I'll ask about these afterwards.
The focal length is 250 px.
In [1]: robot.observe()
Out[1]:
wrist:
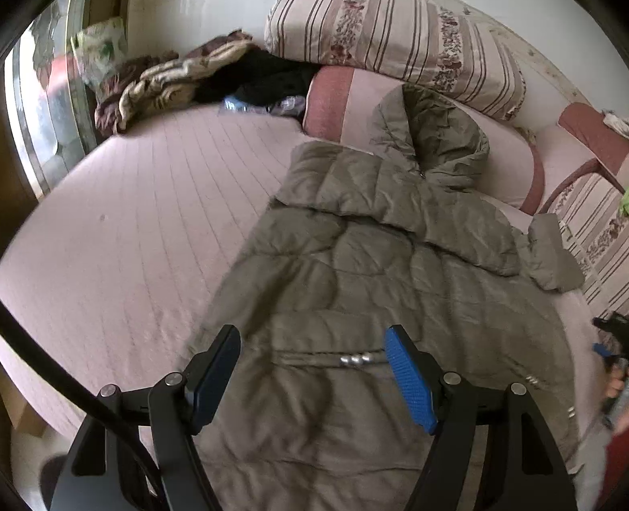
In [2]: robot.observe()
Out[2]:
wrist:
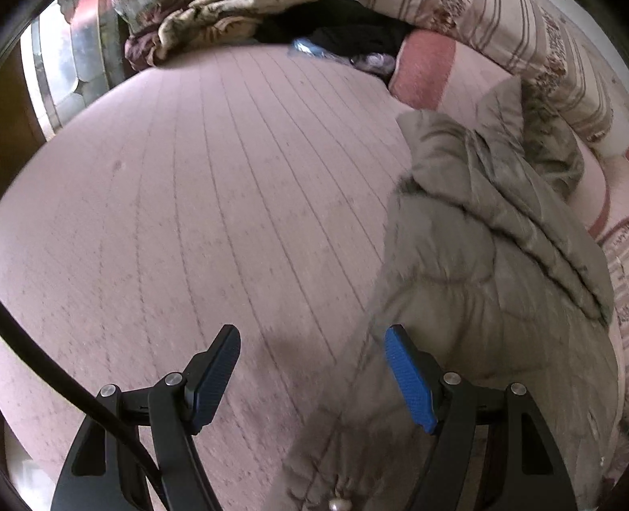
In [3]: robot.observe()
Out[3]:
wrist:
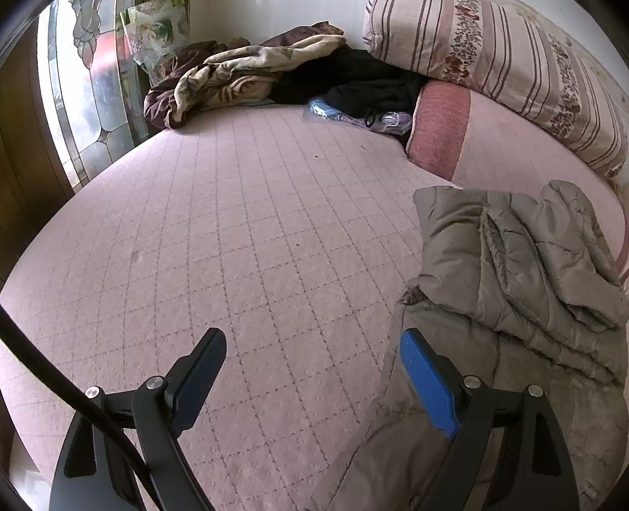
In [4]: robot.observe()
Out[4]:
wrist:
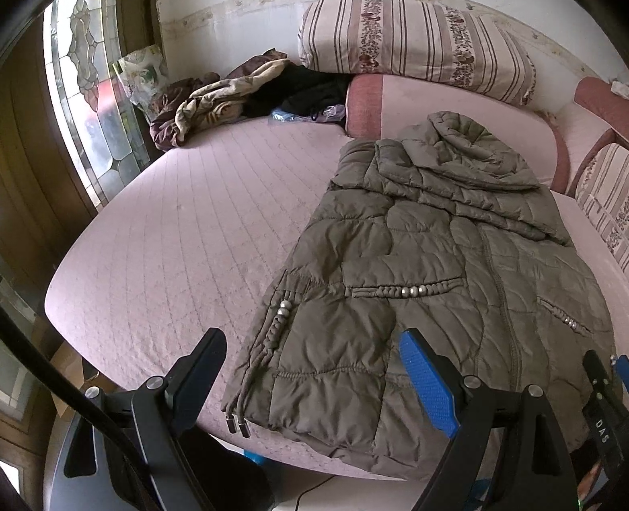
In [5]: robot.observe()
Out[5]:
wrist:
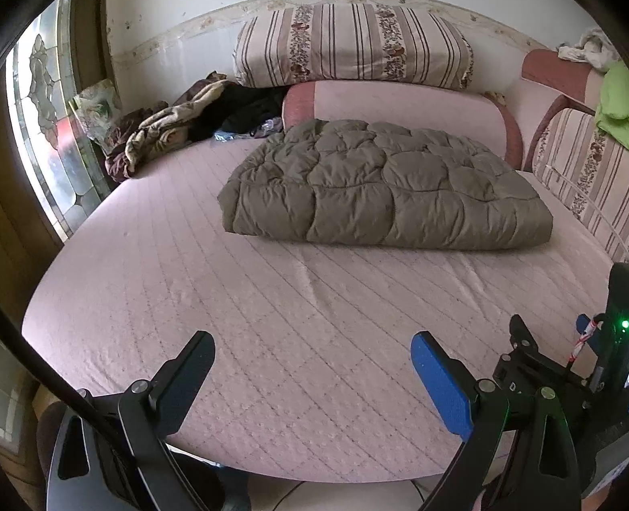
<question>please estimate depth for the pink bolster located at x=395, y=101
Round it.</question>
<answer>60 cm</answer>
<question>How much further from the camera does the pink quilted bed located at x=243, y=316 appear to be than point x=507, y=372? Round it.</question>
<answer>15 cm</answer>
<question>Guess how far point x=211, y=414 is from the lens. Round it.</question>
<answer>18 cm</answer>
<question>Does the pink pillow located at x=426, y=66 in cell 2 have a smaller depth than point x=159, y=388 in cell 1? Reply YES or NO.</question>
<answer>NO</answer>
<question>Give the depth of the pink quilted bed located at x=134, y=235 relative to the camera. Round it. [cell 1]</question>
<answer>29 cm</answer>
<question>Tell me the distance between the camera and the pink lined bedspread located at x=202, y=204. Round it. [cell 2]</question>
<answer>18 cm</answer>
